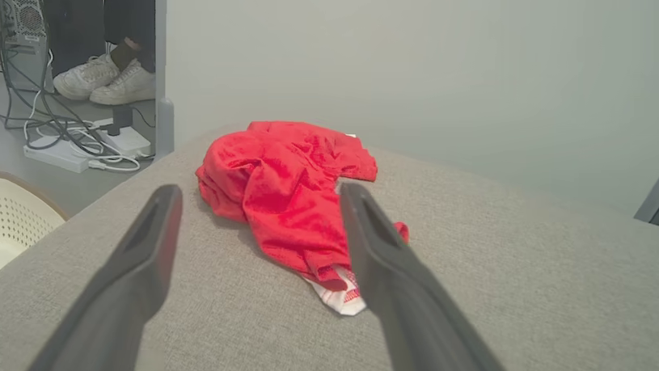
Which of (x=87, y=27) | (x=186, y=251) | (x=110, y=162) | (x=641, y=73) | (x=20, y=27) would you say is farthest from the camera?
(x=87, y=27)

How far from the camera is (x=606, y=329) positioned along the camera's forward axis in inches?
11.81

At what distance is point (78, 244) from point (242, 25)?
0.588 meters

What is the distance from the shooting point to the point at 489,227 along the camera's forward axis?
0.391 m

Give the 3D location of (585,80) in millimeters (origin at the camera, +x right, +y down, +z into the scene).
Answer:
(406, -169, 684)

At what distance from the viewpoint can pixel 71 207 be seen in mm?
881

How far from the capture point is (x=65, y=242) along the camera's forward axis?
0.955 ft

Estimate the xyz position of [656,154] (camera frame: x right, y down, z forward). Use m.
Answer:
(0.532, -0.051, 0.713)

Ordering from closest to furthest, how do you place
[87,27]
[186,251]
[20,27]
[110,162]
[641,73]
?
[186,251] < [641,73] < [110,162] < [20,27] < [87,27]

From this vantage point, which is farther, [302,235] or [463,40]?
[463,40]

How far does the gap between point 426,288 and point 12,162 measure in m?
1.283

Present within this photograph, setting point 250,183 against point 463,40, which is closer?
point 250,183

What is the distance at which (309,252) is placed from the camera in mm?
294

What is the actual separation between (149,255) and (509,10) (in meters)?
0.726

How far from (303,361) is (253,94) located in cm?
66.5

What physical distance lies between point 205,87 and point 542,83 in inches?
24.81

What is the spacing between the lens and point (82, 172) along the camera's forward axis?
1.025 meters

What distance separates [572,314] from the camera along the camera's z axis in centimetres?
30.5

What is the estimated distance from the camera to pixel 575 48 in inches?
26.17

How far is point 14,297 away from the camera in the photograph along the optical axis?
0.799 ft

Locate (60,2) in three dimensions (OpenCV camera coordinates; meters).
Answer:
(-0.945, -0.649, 1.241)

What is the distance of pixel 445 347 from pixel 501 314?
0.838 ft

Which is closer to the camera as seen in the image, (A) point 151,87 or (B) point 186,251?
(B) point 186,251
